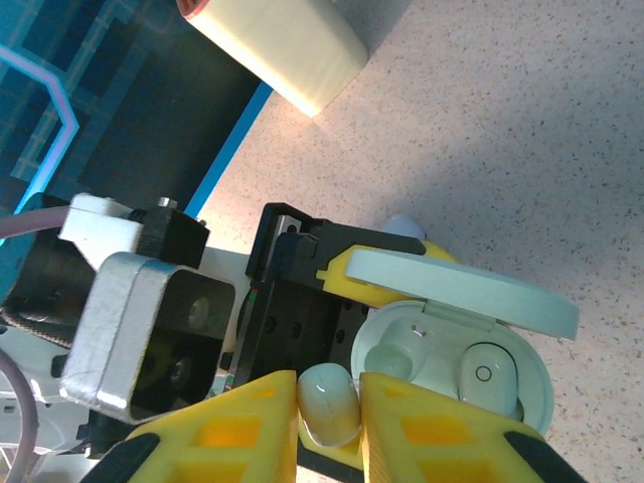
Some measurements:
- What's the depth to pixel (177, 129) (inches)? No need to be exact. Digits only.
= 26
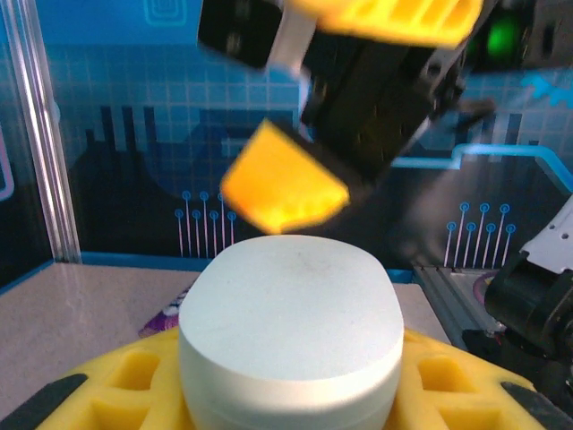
- What's the depth to pixel (75, 318) (inches)? No need to be exact. Digits only.
= 20
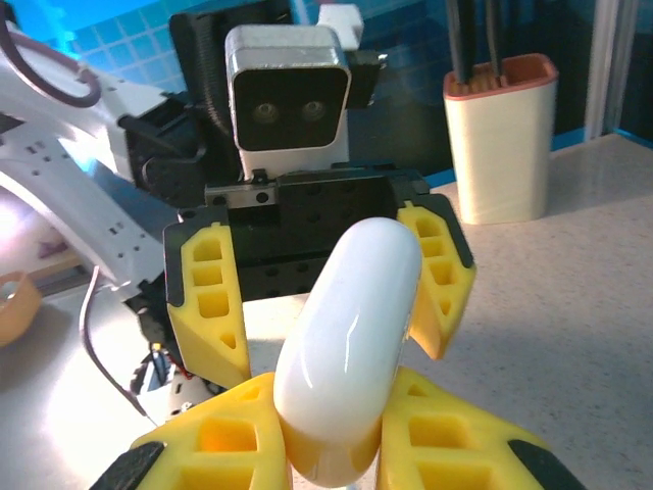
- What's the depth to pixel (487, 379) (inches)? No need to be exact. Digits only.
= 16
